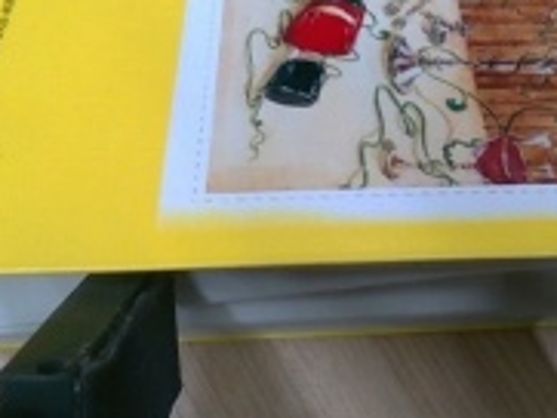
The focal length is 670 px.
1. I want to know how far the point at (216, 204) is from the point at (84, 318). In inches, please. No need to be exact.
1 inch
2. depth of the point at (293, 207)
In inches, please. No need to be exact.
4 inches
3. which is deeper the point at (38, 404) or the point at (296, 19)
the point at (296, 19)
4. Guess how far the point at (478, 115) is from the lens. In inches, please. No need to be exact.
4 inches
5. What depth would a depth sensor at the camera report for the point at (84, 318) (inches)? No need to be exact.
3 inches
